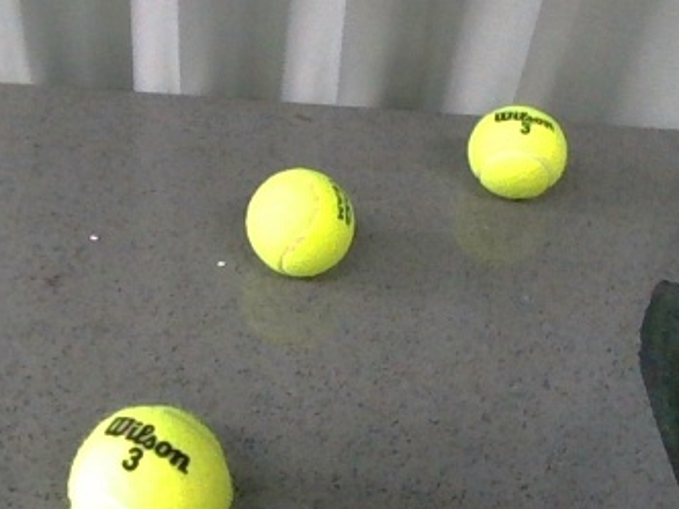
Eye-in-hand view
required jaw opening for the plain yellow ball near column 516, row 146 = 0.07 m
